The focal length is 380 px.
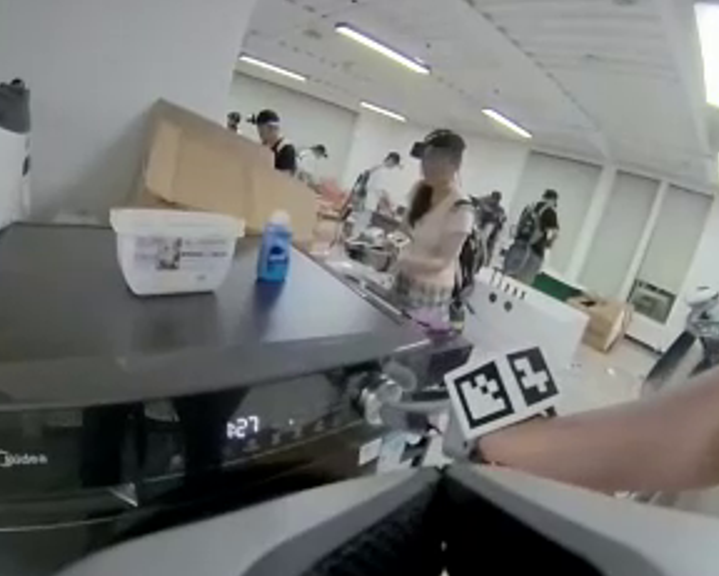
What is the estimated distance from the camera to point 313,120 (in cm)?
532.4

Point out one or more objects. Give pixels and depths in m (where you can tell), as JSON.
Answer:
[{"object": "washing machine", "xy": [101, 400], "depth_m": 0.281}, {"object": "brand name Midea", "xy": [23, 460]}]

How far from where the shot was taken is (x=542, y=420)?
1.003ft

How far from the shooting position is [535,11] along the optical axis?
2258 mm

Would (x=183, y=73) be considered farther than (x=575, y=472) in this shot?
Yes

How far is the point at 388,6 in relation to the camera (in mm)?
3049

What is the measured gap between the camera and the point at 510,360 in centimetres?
31.1

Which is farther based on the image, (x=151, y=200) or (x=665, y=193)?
(x=665, y=193)

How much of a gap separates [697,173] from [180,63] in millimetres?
5152

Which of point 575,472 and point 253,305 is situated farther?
point 253,305

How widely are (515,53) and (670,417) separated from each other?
12.749 ft

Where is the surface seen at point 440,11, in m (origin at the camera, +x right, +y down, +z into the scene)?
(0.629, -2.456, 2.810)

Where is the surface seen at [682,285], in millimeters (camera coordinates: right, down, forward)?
(3772, -26, 3427)

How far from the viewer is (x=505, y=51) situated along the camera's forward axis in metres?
3.105

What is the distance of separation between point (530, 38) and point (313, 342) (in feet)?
11.574

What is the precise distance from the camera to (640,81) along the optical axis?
2449 millimetres

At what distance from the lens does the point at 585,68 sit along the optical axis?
2768mm

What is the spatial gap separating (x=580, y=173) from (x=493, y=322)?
8.248ft
